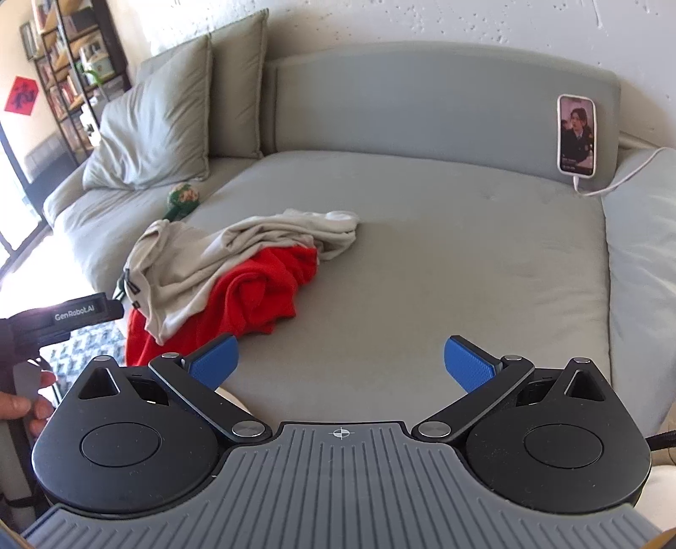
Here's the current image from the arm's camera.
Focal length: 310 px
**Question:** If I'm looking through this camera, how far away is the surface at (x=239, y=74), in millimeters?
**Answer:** 715 millimeters

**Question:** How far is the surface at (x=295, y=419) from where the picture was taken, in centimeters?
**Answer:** 27.3 centimeters

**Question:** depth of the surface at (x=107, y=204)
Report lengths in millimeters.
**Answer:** 859 millimeters

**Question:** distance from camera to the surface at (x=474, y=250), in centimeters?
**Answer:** 40.5 centimeters

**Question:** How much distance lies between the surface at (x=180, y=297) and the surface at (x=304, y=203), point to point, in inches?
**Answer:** 12.1 inches

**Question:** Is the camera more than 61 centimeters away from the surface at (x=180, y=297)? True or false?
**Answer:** false

